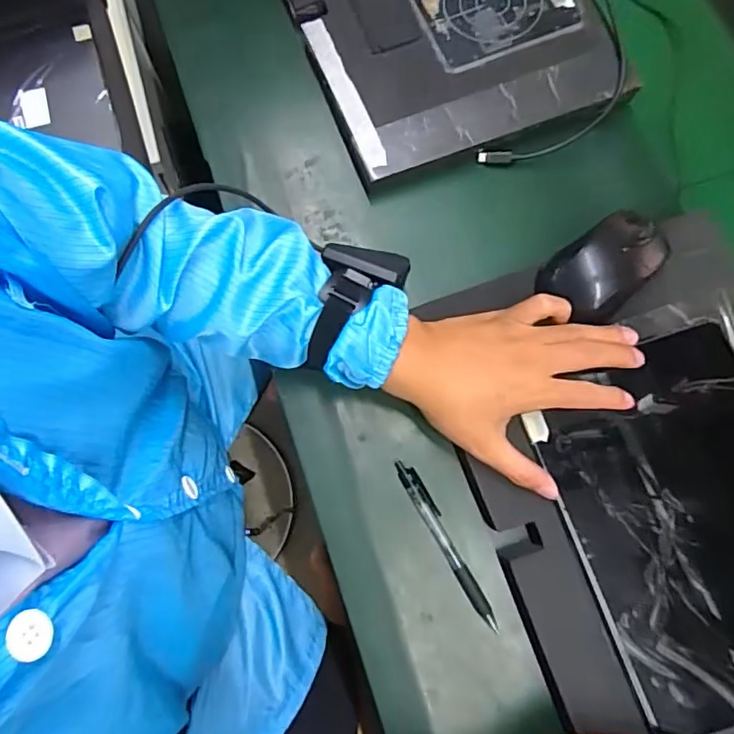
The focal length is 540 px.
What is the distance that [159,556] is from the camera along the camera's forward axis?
13.79 inches

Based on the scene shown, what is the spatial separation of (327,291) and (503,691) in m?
0.320

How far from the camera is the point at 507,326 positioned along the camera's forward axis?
1.362 ft

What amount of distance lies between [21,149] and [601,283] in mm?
417

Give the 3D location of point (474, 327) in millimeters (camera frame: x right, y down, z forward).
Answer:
(80, -31, 419)

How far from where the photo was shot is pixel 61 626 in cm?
24.9

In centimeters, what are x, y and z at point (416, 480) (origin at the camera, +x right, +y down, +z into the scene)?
(3.8, 9.0, 44.7)

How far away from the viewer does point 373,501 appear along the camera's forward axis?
45.9 cm

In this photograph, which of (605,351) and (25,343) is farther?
(605,351)

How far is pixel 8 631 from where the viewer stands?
21.8 centimetres

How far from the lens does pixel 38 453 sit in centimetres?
25.4

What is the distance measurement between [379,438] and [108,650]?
0.801ft

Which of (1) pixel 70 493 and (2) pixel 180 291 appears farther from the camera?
(2) pixel 180 291

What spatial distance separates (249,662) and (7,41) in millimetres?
776

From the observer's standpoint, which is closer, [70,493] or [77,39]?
[70,493]

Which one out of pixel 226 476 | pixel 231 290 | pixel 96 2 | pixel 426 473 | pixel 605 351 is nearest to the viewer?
pixel 231 290

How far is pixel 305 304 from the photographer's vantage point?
37.8cm

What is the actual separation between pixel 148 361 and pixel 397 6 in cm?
40.3

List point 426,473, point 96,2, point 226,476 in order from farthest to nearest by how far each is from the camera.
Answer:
1. point 96,2
2. point 226,476
3. point 426,473

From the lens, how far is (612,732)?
0.396 metres

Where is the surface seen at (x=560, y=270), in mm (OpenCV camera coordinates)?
(153, -79, 447)

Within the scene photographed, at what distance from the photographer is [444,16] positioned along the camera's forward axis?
491 mm

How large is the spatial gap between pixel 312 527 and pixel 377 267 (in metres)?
0.765
